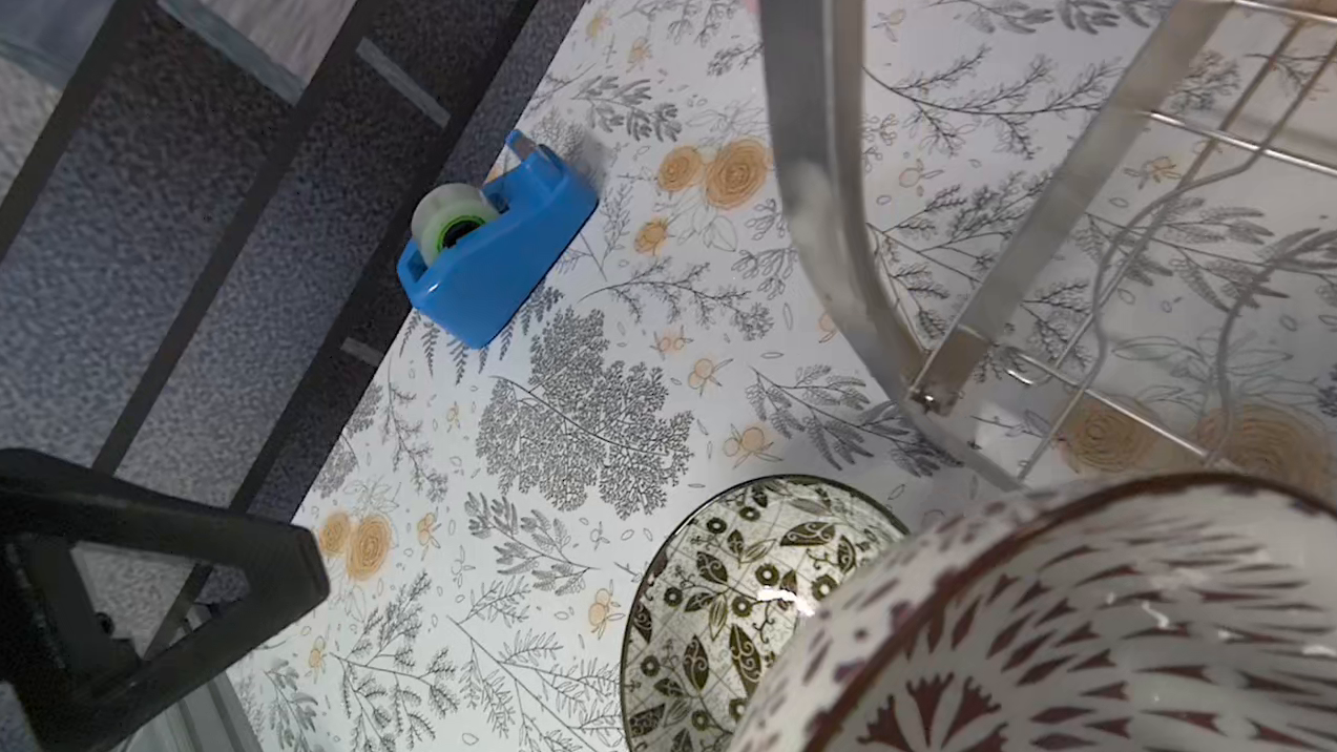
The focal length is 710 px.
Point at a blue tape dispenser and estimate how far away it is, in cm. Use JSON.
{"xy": [497, 252], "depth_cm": 40.5}
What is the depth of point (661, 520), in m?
0.334
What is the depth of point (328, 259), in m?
0.498
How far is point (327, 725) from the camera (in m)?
0.414
